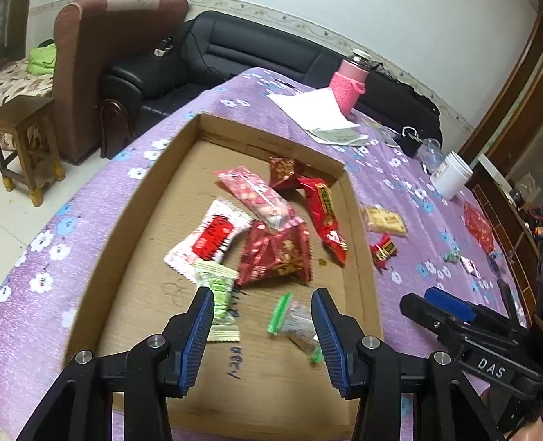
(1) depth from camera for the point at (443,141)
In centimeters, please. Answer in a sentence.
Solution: Looking through the camera, the point at (443,141) is about 161.0cm away.
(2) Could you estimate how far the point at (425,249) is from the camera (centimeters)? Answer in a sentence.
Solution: Looking through the camera, the point at (425,249) is about 34.8cm away.
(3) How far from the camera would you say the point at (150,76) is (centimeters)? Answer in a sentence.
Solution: Seen from the camera, the point at (150,76) lies at a depth of 98.8cm.
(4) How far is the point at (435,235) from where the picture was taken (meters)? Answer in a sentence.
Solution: The point at (435,235) is at a depth of 0.391m.
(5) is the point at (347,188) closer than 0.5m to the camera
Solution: yes
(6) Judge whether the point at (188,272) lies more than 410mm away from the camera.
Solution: no
